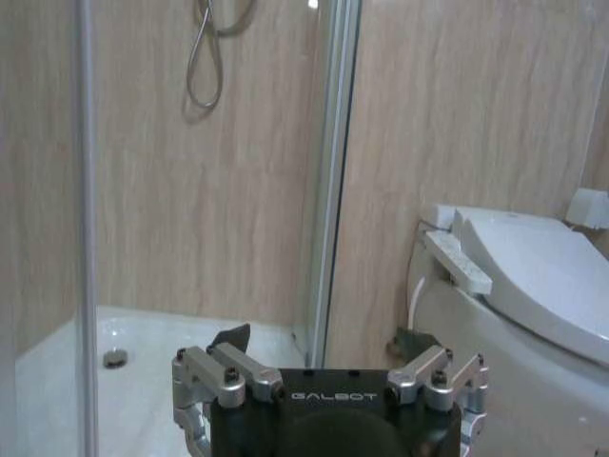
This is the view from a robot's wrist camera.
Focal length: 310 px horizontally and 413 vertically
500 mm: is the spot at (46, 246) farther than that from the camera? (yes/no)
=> Yes.
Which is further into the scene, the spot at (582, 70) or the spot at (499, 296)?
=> The spot at (582, 70).
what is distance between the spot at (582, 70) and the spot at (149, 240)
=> 1821 mm.
